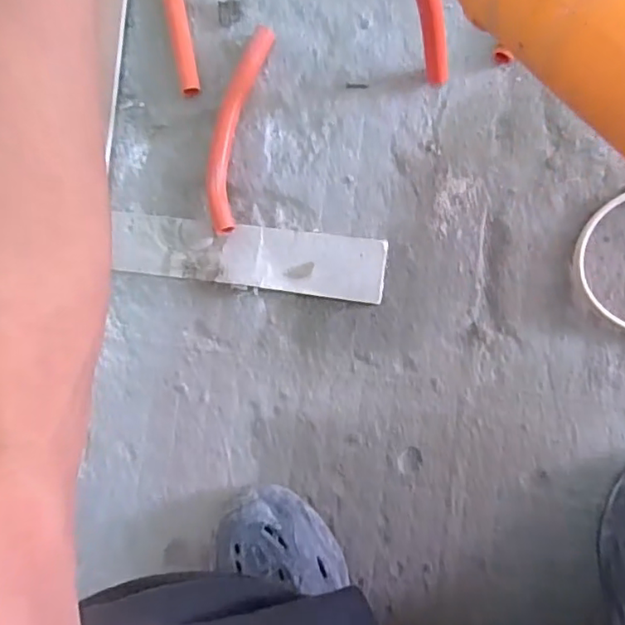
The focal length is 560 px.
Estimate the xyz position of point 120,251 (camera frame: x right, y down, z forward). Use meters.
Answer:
(-0.201, -0.064, 0.587)

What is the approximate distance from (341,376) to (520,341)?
0.176 metres

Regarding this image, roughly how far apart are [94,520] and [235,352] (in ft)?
0.770

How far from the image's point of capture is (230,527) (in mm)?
540

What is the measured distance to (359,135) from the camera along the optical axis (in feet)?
1.835

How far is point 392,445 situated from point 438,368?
0.088 metres

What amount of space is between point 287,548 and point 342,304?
0.232m

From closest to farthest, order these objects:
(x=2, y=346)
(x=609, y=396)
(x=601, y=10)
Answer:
(x=2, y=346) → (x=601, y=10) → (x=609, y=396)

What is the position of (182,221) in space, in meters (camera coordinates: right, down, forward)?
(-0.134, -0.095, 0.580)

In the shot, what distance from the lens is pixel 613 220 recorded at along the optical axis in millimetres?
523

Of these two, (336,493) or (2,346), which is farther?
(336,493)

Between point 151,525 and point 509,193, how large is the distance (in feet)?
1.618

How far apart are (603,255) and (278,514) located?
1.279ft

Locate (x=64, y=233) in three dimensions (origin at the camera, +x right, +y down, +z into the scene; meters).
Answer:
(-0.081, -0.026, 0.182)

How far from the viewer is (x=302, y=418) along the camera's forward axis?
1.865ft

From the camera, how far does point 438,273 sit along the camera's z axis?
54.9cm

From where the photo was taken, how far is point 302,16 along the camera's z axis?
57.1 centimetres

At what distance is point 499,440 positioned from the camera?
0.543m

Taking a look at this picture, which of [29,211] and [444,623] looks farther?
[444,623]

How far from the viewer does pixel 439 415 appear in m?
0.550

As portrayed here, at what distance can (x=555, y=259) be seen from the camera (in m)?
0.533

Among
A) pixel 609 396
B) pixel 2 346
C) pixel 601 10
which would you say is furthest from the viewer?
pixel 609 396
